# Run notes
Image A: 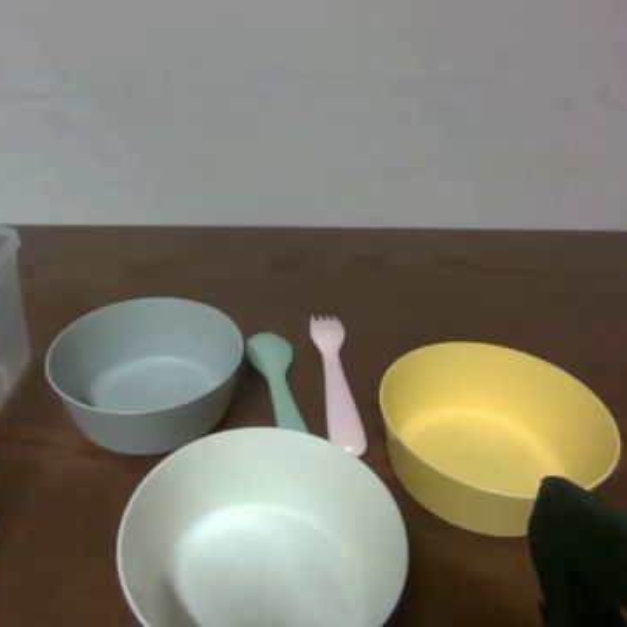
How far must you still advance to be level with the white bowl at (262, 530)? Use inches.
approximately 5.6 inches
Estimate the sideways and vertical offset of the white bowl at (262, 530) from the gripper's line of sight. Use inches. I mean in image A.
right by 0.2 inches and down by 5.8 inches
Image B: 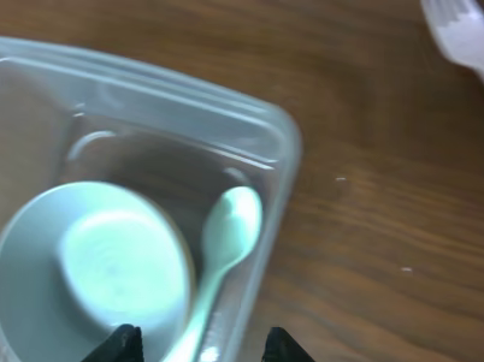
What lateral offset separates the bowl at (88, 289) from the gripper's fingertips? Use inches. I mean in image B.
left by 2.9 inches
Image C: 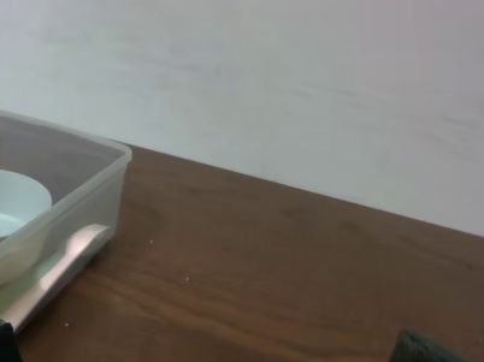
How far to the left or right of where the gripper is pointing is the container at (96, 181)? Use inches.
left by 3.2 inches
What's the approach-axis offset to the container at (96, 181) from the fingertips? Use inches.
approximately 8.5 inches
